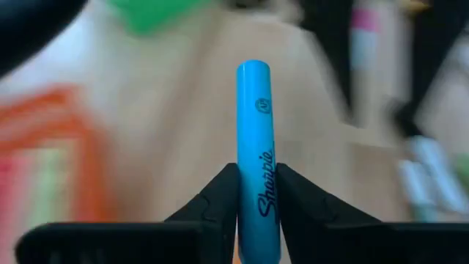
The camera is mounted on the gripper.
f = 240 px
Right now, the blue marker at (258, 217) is 1.0 inches from the gripper tips.
